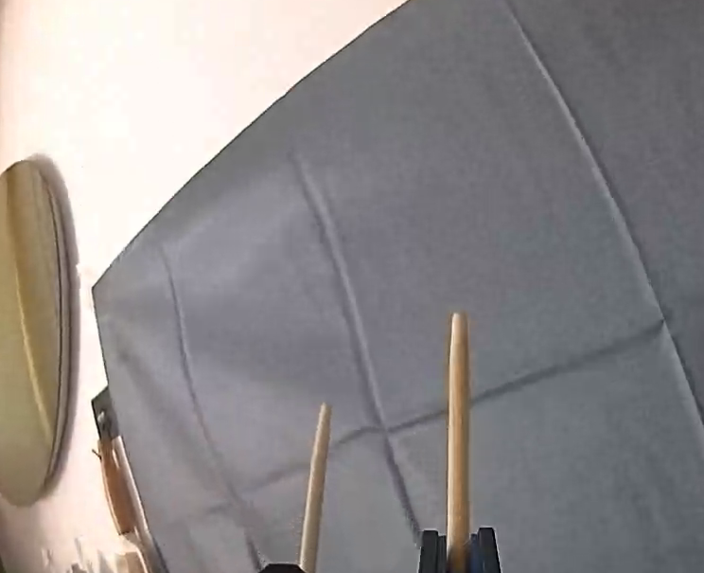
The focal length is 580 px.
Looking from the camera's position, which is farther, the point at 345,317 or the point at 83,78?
the point at 83,78

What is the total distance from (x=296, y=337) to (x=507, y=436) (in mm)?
195

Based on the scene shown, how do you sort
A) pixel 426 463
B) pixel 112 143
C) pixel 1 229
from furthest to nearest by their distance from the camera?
pixel 1 229 > pixel 112 143 > pixel 426 463

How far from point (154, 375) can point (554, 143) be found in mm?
462

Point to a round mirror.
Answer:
[22,333]

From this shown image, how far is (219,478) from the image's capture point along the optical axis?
52.6 centimetres

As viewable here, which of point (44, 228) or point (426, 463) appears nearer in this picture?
point (426, 463)

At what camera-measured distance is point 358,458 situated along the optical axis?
421 mm

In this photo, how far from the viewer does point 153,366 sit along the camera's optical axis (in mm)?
604

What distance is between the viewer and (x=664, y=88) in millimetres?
305

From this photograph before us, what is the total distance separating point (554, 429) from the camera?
329 millimetres

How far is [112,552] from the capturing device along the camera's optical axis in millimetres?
668

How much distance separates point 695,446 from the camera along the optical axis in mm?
274

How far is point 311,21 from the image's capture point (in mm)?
494

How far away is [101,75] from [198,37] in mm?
242

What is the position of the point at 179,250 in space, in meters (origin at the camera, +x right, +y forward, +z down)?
(-0.178, 0.583, -0.042)

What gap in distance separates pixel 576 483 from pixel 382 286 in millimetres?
192

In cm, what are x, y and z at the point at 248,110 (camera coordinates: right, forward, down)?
(-10.1, 53.3, -16.9)
